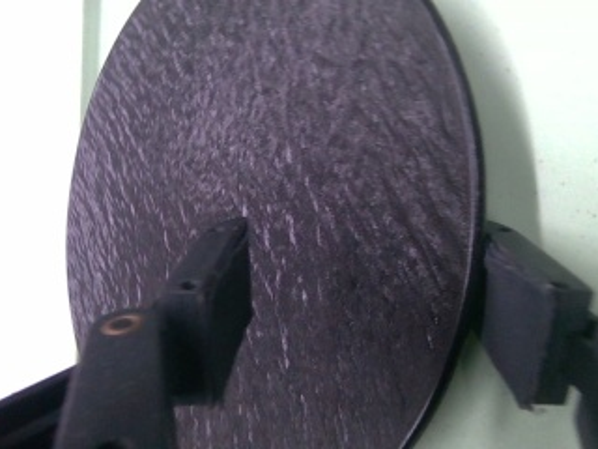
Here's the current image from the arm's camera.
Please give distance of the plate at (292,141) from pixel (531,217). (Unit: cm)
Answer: Close to 7.5cm.
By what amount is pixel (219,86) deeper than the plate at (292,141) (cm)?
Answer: Depth difference is 2.4cm.
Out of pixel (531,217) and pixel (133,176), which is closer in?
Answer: It looks like pixel (531,217) is nearer.
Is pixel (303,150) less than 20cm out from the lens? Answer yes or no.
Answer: yes
